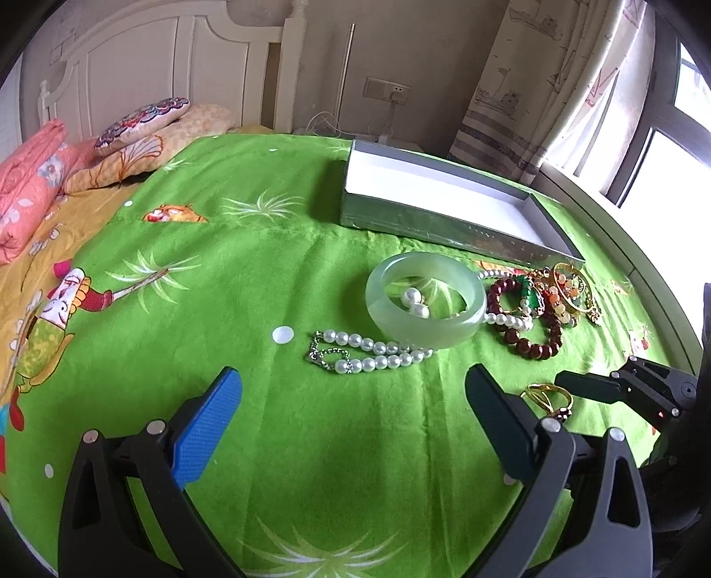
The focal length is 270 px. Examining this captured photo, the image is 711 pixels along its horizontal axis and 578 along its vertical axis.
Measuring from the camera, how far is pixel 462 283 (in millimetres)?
181

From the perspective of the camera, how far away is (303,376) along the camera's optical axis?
137 millimetres

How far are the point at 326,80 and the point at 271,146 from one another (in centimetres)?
75.0

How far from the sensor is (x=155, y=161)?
528 mm

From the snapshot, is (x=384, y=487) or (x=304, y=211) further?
(x=304, y=211)

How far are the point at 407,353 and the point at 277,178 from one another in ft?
0.761

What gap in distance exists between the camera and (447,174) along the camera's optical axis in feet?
1.148

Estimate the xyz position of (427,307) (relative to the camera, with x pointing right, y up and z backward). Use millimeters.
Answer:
(50, -10, -185)

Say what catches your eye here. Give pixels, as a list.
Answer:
- pale green jade bangle (425, 303)
- pearl necklace (373, 354)

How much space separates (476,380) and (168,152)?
82.4cm

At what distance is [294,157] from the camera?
0.324m

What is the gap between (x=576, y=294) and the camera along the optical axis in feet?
0.709

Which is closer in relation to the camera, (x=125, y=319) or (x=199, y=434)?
(x=199, y=434)

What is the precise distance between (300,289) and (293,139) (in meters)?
0.319

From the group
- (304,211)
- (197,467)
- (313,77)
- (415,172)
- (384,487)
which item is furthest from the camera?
(313,77)

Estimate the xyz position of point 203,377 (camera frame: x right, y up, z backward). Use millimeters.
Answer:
(-80, -45, -124)

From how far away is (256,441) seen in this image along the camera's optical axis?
0.109 m

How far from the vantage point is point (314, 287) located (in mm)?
179
